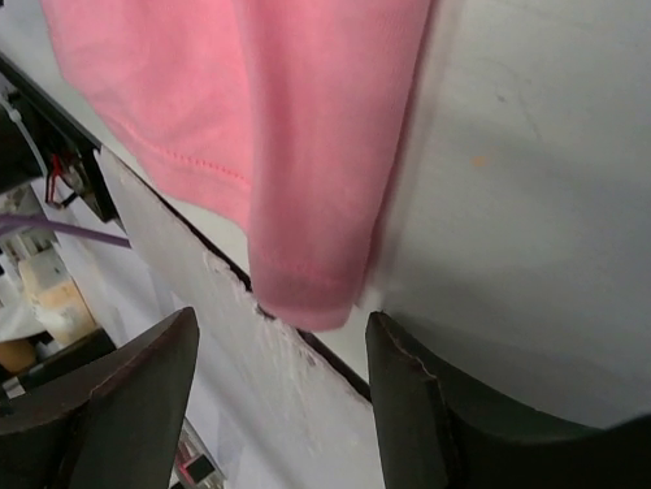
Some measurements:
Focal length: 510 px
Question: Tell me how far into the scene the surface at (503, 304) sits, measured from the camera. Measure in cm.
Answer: It's 11 centimeters away.

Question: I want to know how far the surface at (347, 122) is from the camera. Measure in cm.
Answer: Estimated at 11 centimeters.

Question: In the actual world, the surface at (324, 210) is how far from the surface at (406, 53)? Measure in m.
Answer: About 0.04 meters apart.

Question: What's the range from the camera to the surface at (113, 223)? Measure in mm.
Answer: Looks like 392 millimeters.

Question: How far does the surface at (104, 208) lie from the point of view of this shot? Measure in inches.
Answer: The camera is 14 inches from the surface at (104, 208).

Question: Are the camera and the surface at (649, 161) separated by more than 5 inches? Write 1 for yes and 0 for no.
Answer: 0

